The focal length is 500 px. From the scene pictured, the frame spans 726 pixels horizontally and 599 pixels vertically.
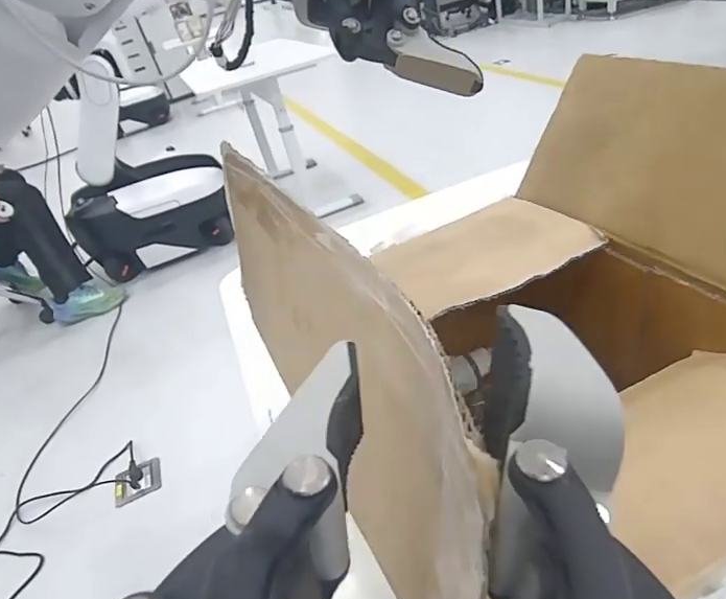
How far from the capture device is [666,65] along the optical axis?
327 millimetres

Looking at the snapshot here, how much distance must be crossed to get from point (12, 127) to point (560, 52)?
4050mm

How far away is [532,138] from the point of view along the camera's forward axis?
2483mm

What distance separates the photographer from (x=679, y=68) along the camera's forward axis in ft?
1.045

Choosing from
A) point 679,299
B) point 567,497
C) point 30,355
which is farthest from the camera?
point 30,355

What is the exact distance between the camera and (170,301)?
6.887 ft

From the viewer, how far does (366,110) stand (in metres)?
3.502

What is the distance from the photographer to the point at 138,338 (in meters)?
1.938

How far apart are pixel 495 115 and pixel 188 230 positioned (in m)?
1.793

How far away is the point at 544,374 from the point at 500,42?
482.3 centimetres

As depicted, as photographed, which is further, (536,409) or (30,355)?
(30,355)

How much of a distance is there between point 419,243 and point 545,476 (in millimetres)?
318

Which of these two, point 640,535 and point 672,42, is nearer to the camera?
point 640,535

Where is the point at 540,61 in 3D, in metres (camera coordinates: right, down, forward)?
(1.236, -1.692, 3.543)

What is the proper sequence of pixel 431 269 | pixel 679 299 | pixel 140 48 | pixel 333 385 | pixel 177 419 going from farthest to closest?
pixel 140 48 > pixel 177 419 > pixel 431 269 > pixel 679 299 > pixel 333 385

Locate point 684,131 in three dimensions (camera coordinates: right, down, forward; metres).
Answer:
(0.204, -0.110, 0.304)

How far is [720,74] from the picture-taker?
29.5 centimetres

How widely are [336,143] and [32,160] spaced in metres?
2.285

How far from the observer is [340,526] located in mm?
83

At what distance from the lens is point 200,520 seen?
118.6cm

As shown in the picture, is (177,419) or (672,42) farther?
(672,42)

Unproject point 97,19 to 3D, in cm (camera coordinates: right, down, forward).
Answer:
(-15.7, -16.6, 32.5)

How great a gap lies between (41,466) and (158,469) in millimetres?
405
